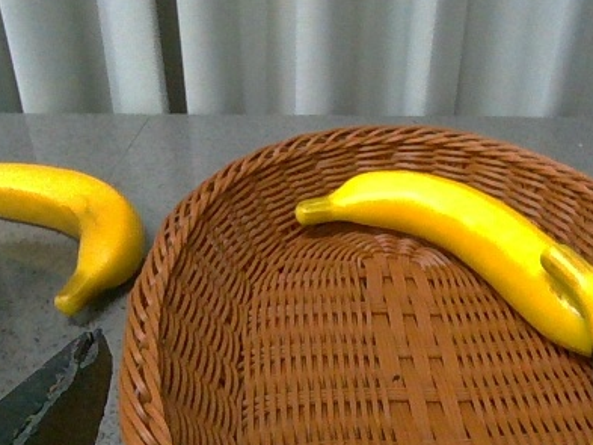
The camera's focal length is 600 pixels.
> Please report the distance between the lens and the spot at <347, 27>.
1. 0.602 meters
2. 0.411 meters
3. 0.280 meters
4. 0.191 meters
1
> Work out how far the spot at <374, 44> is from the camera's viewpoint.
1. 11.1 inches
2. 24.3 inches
2
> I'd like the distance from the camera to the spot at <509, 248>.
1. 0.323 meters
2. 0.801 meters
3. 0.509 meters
1
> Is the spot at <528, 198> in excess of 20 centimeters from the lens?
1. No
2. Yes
2
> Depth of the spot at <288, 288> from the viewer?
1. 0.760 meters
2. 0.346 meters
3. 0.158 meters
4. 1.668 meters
2
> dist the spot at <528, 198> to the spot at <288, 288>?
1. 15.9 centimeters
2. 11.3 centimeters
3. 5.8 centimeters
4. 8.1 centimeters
1
